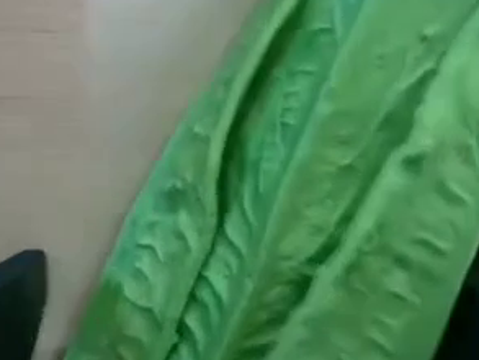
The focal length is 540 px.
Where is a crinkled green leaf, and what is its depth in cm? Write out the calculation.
Pixel: (321, 226)
Endpoints: (199, 95), (475, 255)
Size in pixels = √((475 - 199)² + (255 - 95)²) = 319 px
Physical size ≈ 5.4 cm
Distance = focal length × physical size / size in pixels = 540 × 5.4 / 319 = 9.1 cm
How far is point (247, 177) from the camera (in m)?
0.10
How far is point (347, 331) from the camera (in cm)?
9.4
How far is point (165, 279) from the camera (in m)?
0.10
